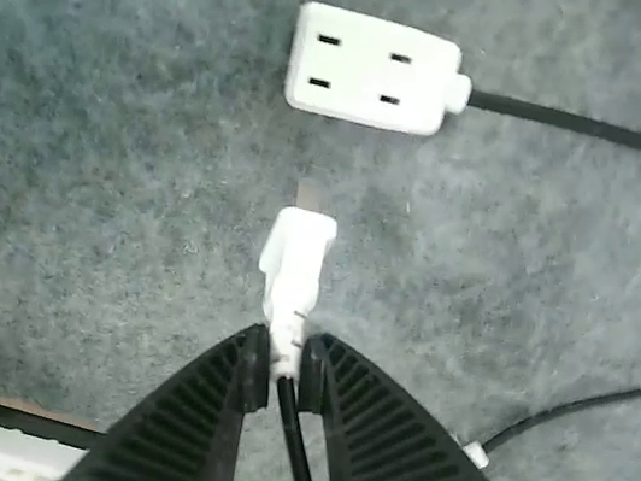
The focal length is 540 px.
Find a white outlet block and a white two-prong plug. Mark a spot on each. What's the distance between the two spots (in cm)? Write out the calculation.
White outlet block: at (374, 66), depth ≈ 16.0 cm
White two-prong plug: at (299, 259), depth ≈ 14.1 cm
Offset across the image ≈ 6.1 cm
Depth offset = 16.0 - 14.1 = 1.9 cm
Straight-line distance = sqrt(offset across the image^2 + depth offset^2) = sqrt(6.1^2 + 1.9^2) = 6.4 cm
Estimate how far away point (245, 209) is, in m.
0.197
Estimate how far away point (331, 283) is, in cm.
21.1
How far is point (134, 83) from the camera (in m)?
0.179
